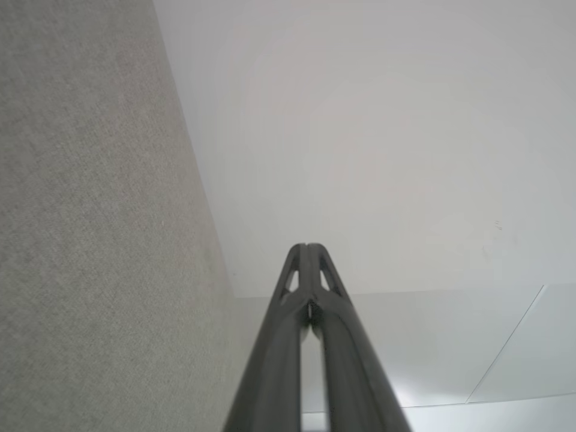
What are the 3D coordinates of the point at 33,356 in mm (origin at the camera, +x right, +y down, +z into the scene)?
(-137, 76, 166)

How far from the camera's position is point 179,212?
13.74 inches

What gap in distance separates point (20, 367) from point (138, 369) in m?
0.114

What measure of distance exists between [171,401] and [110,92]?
300mm

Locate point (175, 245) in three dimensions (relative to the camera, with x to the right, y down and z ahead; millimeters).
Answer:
(-122, 31, 335)

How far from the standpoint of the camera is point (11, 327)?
0.505ft

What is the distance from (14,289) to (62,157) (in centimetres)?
8.0

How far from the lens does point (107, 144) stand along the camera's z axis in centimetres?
22.9

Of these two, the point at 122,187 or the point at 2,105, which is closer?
the point at 2,105

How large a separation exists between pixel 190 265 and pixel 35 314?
0.209 meters

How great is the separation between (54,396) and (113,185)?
14.0 cm

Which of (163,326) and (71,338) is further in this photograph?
(163,326)

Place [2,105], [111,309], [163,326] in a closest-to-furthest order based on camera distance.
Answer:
[2,105] < [111,309] < [163,326]

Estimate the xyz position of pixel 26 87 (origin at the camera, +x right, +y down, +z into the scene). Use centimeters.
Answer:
(-14.3, -7.0, 16.4)

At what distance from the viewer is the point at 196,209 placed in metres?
0.407

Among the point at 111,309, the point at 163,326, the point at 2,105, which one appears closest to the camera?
the point at 2,105

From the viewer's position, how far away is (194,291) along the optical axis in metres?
0.384

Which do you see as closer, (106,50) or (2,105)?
(2,105)

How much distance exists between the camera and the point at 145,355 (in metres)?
0.270

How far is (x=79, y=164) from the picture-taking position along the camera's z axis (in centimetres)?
20.0

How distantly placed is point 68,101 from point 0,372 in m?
0.156

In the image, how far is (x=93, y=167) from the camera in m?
0.214

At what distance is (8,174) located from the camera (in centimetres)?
15.4
